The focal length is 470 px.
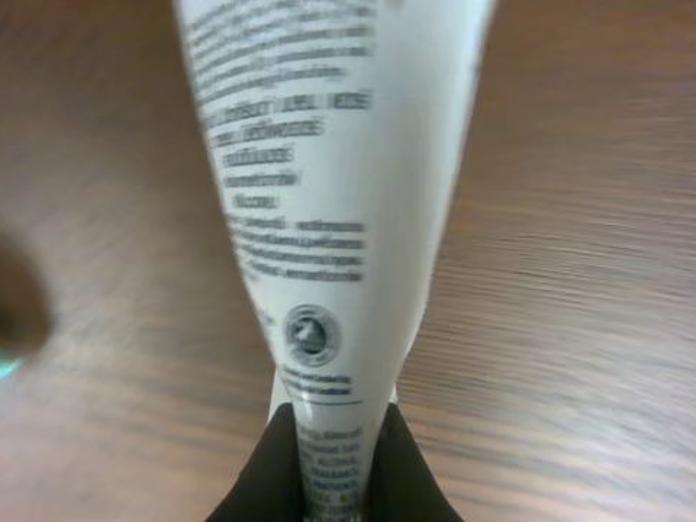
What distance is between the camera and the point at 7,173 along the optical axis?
5.34 inches

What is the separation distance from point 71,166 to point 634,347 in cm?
16.4

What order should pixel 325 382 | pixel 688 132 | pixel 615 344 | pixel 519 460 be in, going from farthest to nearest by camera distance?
pixel 519 460 → pixel 615 344 → pixel 688 132 → pixel 325 382

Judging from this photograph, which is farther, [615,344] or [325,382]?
[615,344]

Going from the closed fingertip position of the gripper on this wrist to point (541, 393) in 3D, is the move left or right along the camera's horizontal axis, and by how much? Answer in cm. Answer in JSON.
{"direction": "right", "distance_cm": 6.0}

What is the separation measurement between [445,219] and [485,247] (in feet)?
0.04

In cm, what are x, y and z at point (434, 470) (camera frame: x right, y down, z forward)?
(2.8, 6.9, 15.6)

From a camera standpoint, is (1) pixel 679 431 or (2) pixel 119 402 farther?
(2) pixel 119 402

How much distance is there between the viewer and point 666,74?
0.337 ft

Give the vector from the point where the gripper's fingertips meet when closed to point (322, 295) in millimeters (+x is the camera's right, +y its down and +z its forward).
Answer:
(0, -30, -28)

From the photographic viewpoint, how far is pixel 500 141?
0.11m

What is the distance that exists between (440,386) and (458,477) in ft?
0.12

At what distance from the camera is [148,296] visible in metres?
0.15

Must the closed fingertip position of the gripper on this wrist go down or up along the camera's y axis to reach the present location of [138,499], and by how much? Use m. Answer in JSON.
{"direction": "down", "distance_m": 0.062}

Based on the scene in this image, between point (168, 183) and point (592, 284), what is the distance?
0.382ft

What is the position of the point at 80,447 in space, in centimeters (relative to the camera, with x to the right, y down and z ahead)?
(-10.5, 7.3, 17.8)

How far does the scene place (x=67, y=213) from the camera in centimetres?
13.8

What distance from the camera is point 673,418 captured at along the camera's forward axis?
135 millimetres

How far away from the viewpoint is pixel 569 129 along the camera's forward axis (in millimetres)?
110

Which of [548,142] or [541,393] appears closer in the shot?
[548,142]

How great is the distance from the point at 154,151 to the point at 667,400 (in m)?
0.16

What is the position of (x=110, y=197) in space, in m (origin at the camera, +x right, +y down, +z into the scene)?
(-0.069, -0.018, 0.134)

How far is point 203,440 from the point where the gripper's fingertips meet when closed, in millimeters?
91

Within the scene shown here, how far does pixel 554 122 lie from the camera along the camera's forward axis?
0.11m

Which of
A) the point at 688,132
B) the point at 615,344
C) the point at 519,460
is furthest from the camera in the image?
the point at 519,460

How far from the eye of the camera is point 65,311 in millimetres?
153

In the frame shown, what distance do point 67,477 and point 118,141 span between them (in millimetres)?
146
